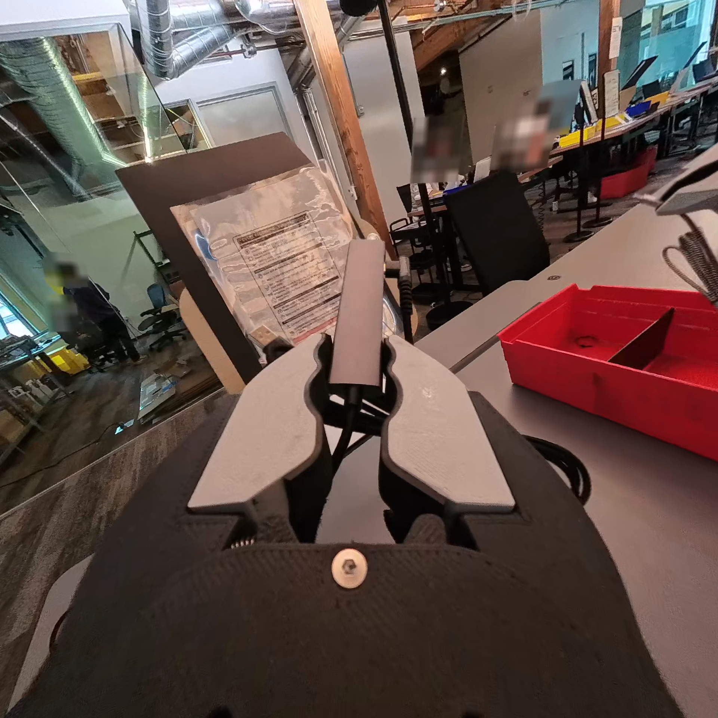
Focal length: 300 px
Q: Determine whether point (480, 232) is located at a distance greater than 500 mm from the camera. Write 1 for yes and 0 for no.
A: 1
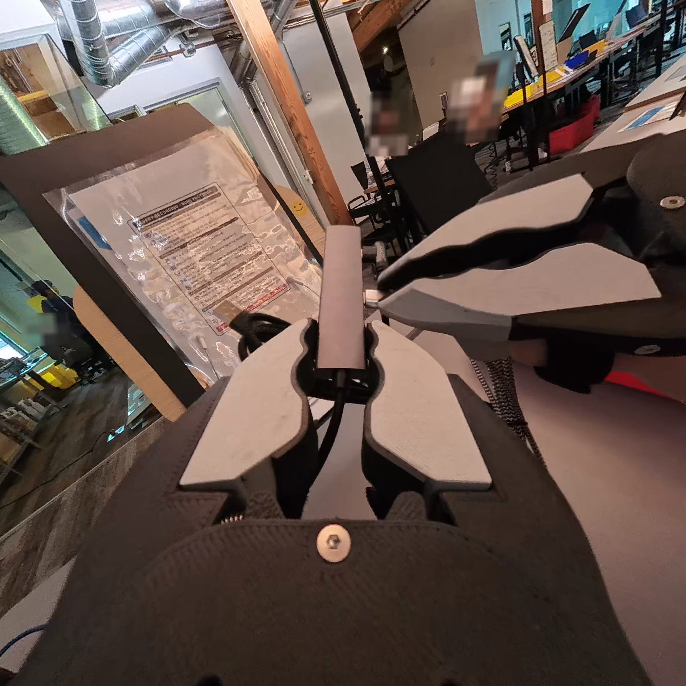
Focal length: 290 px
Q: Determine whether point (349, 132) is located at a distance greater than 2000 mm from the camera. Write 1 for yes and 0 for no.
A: 1
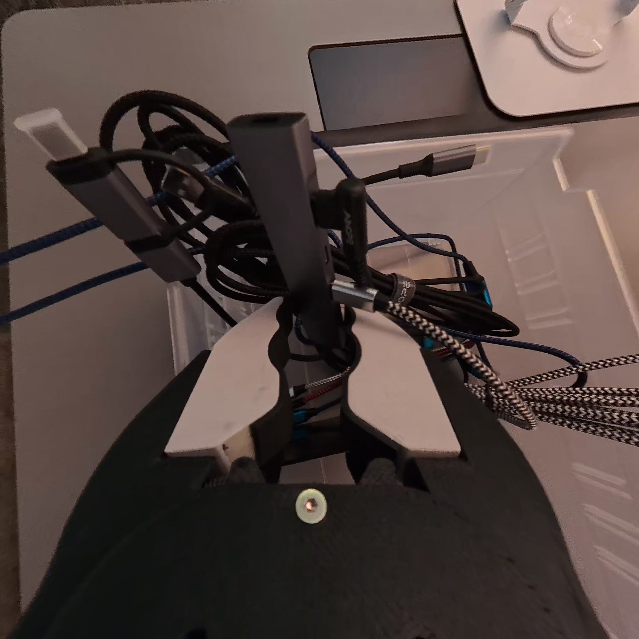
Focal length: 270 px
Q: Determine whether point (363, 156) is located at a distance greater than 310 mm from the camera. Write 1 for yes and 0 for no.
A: 0
